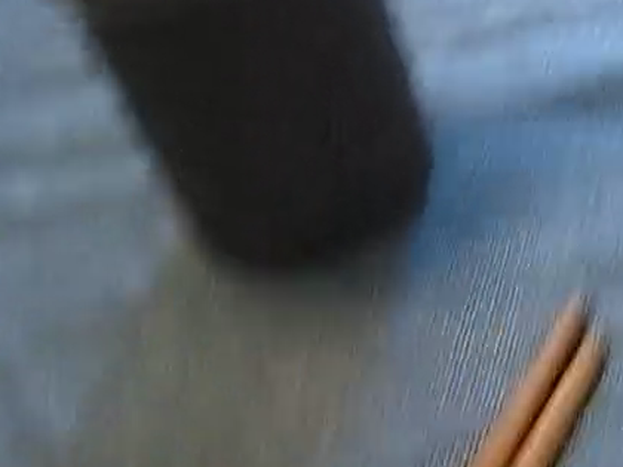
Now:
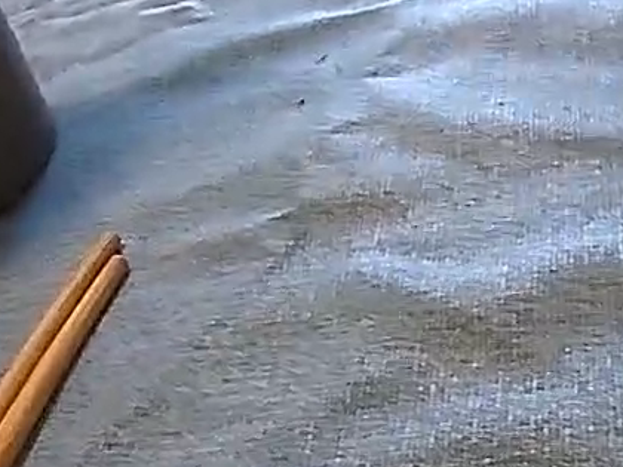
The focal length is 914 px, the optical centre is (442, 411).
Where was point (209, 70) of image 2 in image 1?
[607, 94]
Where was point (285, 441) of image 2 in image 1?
out of view
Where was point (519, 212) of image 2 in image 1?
out of view
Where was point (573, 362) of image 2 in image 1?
out of view
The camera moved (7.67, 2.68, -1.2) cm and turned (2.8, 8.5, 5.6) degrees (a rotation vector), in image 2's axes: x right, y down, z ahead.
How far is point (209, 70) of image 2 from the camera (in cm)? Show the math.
Same point in image 1: (607, 94)
Lens distortion: too large to triangulate
Estimated depth ≈ 27.1 cm
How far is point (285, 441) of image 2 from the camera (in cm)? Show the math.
Same point in image 1: out of view, so can't triangulate
Estimated depth ≈ 16.7 cm
